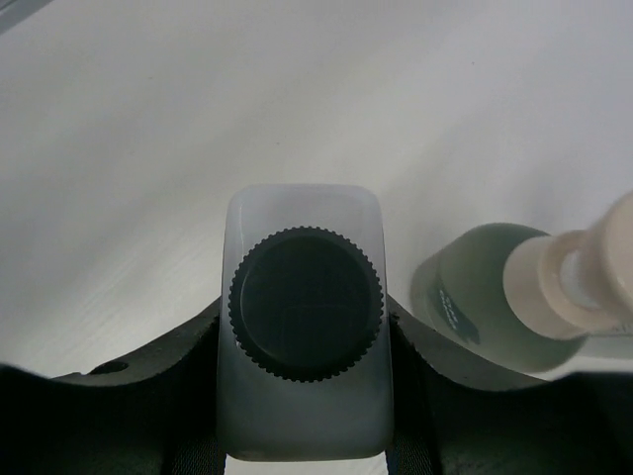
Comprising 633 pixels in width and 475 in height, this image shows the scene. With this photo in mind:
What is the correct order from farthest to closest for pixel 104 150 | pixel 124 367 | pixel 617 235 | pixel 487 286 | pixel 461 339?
pixel 104 150, pixel 461 339, pixel 487 286, pixel 617 235, pixel 124 367

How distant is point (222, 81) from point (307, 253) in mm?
320

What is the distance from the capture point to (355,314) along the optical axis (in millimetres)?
83

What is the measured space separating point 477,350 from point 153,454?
7.59 inches

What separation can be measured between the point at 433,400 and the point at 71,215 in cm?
33.8

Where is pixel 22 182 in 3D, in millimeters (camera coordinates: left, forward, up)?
(251, 327, 50)

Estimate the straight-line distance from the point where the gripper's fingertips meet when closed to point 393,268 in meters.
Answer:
0.180

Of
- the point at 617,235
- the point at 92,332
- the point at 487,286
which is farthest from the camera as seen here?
the point at 92,332

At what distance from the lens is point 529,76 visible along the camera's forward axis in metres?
0.367

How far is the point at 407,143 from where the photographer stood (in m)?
0.345

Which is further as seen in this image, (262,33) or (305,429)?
(262,33)

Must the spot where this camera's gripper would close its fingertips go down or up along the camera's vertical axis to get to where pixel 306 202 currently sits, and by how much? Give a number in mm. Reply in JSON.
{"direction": "up", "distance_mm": 30}

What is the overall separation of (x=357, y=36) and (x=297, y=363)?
37.0cm

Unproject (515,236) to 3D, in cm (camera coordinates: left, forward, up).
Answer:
(-9.9, 19.1, 0.2)

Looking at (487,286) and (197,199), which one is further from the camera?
(197,199)

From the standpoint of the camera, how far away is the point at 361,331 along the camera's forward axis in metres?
0.083

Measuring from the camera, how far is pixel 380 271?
0.097m

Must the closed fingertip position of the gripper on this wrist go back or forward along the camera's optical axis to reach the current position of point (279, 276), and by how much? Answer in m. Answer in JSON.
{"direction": "back", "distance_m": 0.064}

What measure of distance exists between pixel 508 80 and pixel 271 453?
1.288 feet

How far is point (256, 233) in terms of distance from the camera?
3.93 inches

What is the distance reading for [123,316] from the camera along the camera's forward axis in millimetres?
302

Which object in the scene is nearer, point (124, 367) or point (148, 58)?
point (124, 367)

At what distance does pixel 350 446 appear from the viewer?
0.295ft

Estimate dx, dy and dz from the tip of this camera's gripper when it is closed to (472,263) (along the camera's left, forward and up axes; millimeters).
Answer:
(-85, 53, 8)

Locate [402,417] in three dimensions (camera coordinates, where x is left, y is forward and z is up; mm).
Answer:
(-22, 101, -46)

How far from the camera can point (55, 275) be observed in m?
0.308

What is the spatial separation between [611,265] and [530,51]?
13.57 inches
